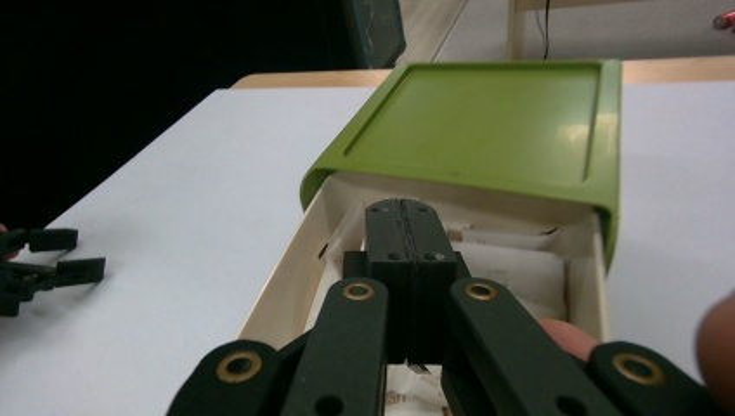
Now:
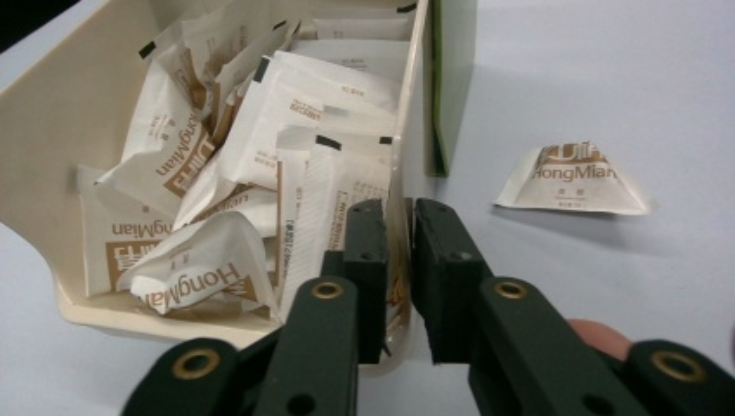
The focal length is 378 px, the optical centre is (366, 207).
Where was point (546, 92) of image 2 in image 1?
[664, 267]
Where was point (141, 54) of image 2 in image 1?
[319, 256]
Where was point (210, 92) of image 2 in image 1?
hidden
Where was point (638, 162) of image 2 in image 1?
out of view
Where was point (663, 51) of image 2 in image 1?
out of view
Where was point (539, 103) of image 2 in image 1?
[657, 279]
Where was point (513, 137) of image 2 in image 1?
[632, 318]
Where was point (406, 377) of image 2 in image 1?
out of view
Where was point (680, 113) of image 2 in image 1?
out of view
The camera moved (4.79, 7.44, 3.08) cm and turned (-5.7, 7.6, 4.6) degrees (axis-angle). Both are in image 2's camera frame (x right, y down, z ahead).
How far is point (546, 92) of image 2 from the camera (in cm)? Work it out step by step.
Same point in image 1: (664, 267)
Lens distortion: small
With the camera's turn undone = (664, 267) rotated by (5.7, -7.6, -4.6) degrees = (590, 206)
Disparity in y = 206 − 92 = 114 px
Pixels from centre = 206 − 207 = -1 px
Depth = (focal length × move down − pixels from centre × move ahead) ÷ disparity = (378 × 7.44 − (-1) × 3.08) ÷ 114 = (2812.32 − (-3.08)) ÷ 114 = 2815.4 ÷ 114 = 24.7 cm
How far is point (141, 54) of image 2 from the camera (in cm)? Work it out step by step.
Same point in image 1: (319, 256)
Lens distortion: small
With the camera's turn undone = (319, 256) rotated by (5.7, -7.6, -4.6) degrees = (270, 225)
Disparity in y = 225 − 54 = 171 px
Pixels from centre = 225 − 207 = 18 px
Depth = (focal length × move down − pixels from centre × move ahead) ÷ disparity = (378 × 7.44 − 18 × 3.08) ÷ 171 = (2812.32 − 55.44) ÷ 171 = 2756.88 ÷ 171 = 16.1 cm
